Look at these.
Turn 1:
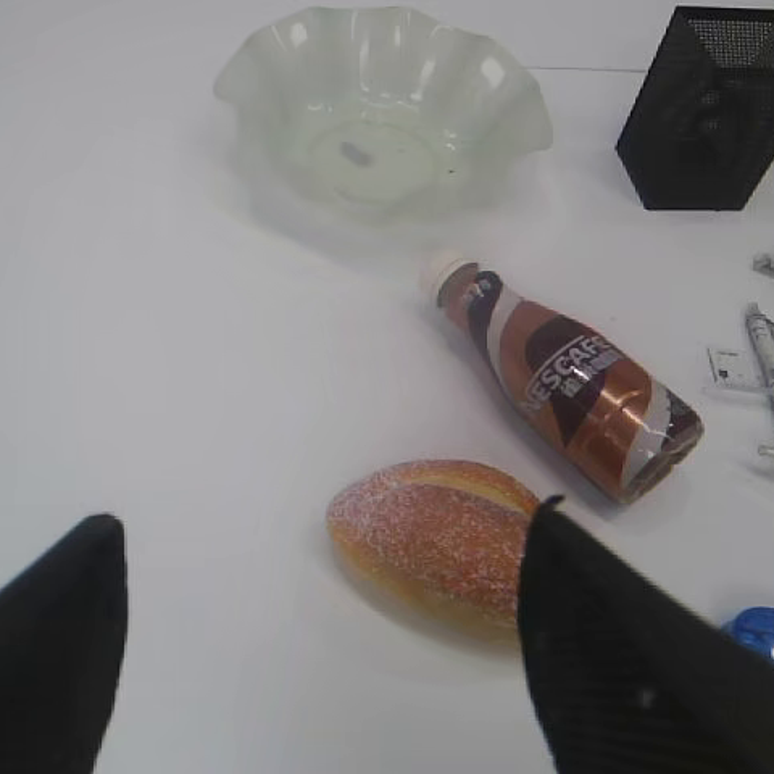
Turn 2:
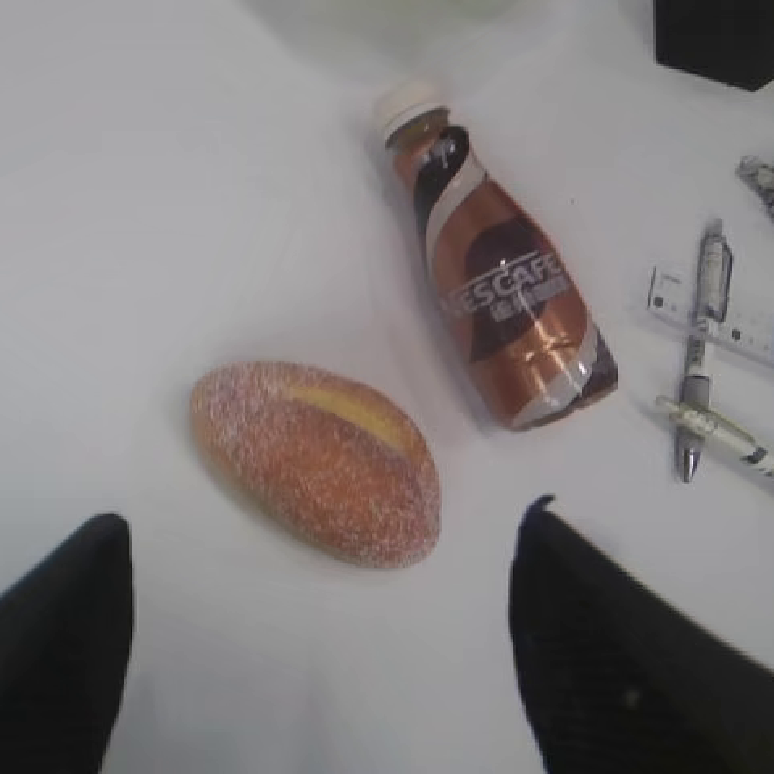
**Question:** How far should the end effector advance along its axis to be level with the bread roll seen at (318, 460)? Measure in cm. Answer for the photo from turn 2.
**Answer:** Roughly 14.9 centimetres.

